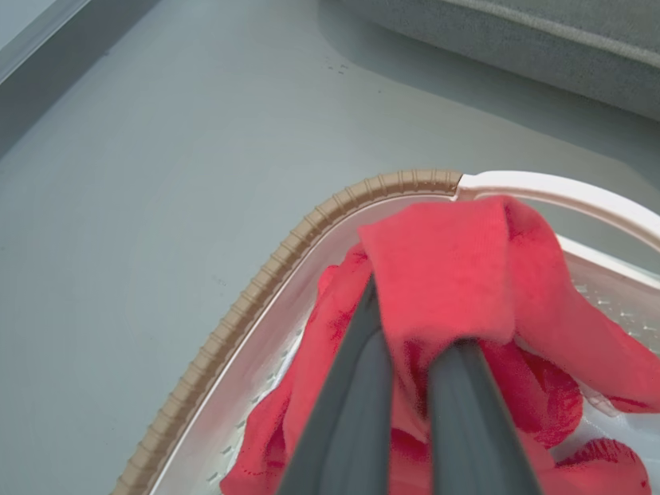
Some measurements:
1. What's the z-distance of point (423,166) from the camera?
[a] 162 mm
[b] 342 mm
b
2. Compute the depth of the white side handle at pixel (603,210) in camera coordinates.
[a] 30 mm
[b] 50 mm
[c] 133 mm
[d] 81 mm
c
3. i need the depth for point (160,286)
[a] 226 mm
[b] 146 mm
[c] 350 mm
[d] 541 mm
c
